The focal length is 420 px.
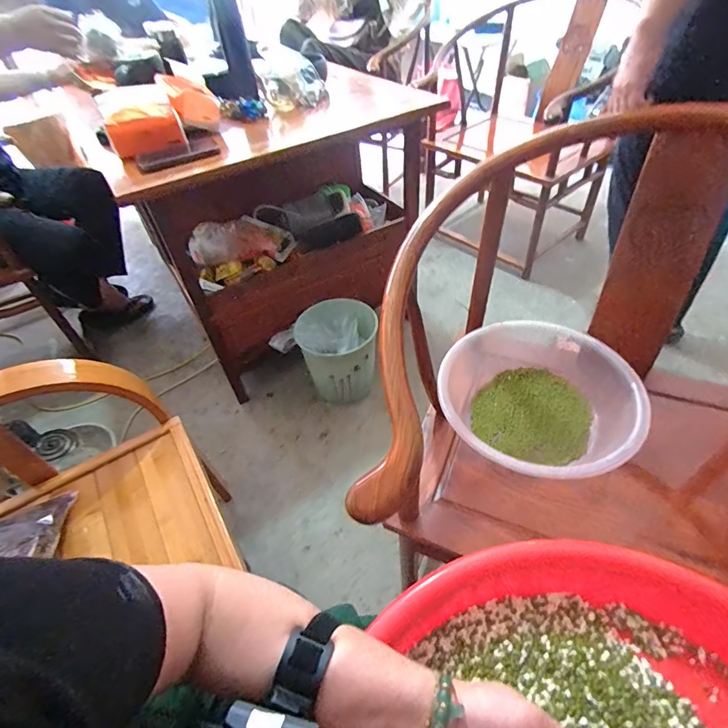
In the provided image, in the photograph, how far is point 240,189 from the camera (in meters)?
1.10

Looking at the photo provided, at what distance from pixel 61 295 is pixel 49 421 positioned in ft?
1.70

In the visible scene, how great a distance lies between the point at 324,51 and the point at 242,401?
1366mm

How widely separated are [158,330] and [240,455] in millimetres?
707

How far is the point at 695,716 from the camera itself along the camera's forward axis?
37.7 centimetres

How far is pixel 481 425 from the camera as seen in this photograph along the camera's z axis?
2.340ft

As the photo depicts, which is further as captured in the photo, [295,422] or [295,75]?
[295,422]

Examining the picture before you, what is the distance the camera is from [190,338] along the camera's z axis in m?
1.63

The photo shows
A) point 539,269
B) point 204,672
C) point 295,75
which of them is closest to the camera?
point 204,672

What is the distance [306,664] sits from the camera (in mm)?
318

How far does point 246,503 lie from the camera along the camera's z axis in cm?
109.8

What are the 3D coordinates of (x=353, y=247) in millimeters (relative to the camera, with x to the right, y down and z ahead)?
(-29, -332, 1202)

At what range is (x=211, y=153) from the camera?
861mm

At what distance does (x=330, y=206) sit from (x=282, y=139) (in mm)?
211

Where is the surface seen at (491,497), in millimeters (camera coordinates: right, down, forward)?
(195, 204, 642)

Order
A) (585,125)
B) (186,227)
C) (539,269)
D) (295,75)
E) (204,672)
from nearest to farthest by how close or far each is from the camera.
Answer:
1. (204,672)
2. (585,125)
3. (295,75)
4. (186,227)
5. (539,269)

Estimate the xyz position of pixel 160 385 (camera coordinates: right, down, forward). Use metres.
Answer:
(-0.675, 0.070, 1.393)

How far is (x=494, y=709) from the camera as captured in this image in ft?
1.02

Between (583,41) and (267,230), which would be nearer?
(267,230)

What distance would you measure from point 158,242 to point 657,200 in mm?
1160

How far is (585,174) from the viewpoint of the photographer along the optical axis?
1.46 m

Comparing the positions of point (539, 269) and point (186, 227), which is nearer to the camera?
point (186, 227)

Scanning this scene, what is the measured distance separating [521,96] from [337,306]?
5.957 feet
